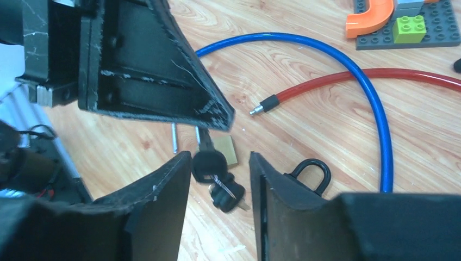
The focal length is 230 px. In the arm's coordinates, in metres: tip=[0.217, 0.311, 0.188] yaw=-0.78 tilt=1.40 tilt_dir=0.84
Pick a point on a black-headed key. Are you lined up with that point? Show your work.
Black-headed key: at (207, 163)
Where the gripper would land if it went straight down: (227, 167)
Offset right in the image ~ -0.013 m
Offset up in the image ~ 0.003 m
Image right, in the arm's axes = (cos(yaw), sin(yaw)) = (cos(-0.78), sin(-0.78)) = (0.711, -0.703)
Image up, in the arm's axes = (-sin(yaw), cos(yaw)) = (0.703, 0.711)
Move = offset right * image right + offset up * image up = -0.013 * (0.711, -0.703) + 0.003 * (0.703, 0.711) = (-0.007, 0.011) m
New position = tip + move = (0.217, 0.311) + (-0.007, 0.011) = (0.210, 0.322) m
Distance to move = sqrt((-0.007)**2 + 0.011**2) = 0.013 m
Lined up (within 0.02 m)? 0.013 < 0.02, so yes
